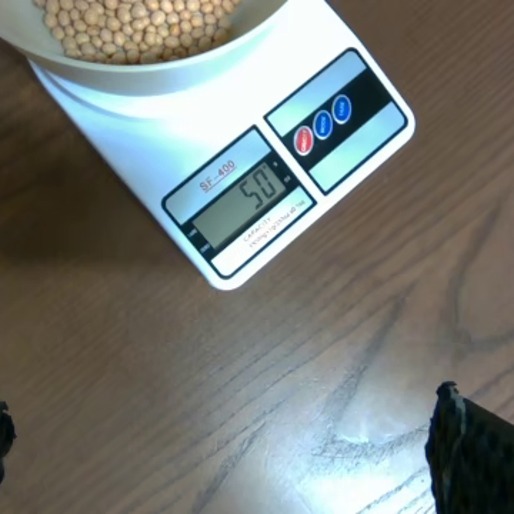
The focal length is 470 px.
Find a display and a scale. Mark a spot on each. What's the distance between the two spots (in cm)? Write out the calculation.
Display: at (253, 193), depth ≈ 25.2 cm
Scale: at (240, 152), depth ≈ 25.1 cm
Offset across the image ≈ 2.3 cm
Depth offset = 25.2 - 25.1 = 0.1 cm
Distance = sqrt(offset across the image^2 + depth offset^2) = sqrt(2.3^2 + 0.1^2) = 2.3 cm
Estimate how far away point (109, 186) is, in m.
0.265
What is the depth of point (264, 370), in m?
0.262
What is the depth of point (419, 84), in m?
0.285
